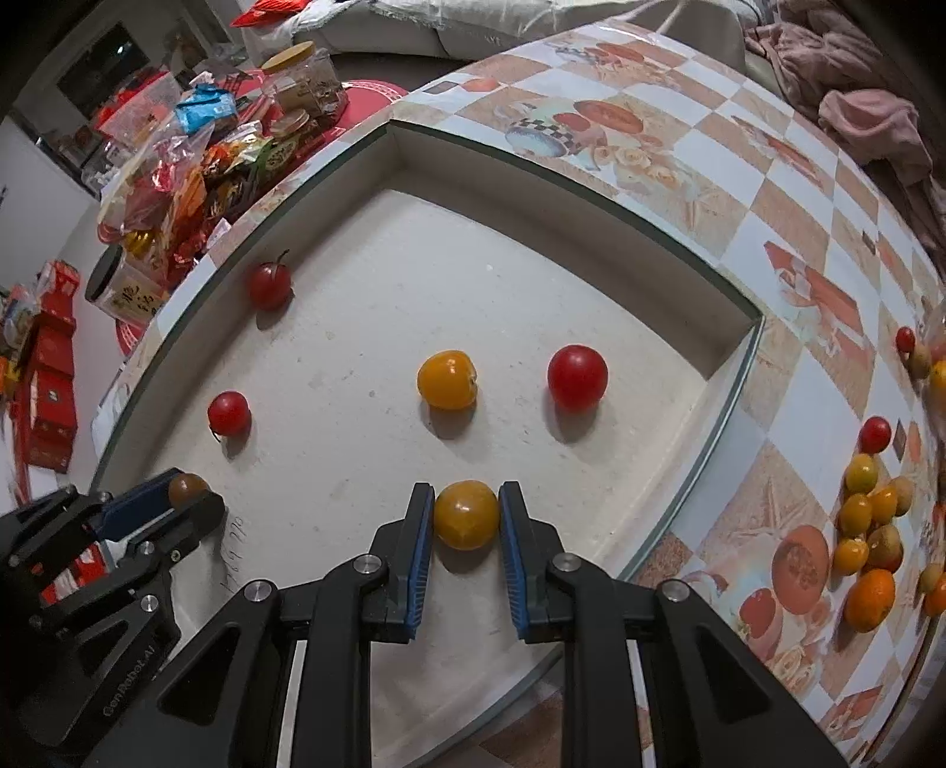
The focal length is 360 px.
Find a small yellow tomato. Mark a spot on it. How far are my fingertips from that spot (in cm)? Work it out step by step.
Where the fingertips would meet: pixel (467, 503), depth ~ 12.9 cm
Small yellow tomato: pixel (448, 374), depth ~ 12.5 cm
Forward = object depth - fingertip depth = 12.5 - 12.9 = -0.4 cm
Right of the fingertips ~ -0.7 cm
Down from the fingertips ~ -4.6 cm
Straight-line distance = sqrt(forward**2 + right**2 + down**2) = sqrt((-0.4)**2 + (-0.7)**2 + (-4.6)**2) = 4.7 cm
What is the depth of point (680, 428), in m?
0.129
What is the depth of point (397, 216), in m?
0.173
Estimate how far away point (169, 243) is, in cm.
38.6
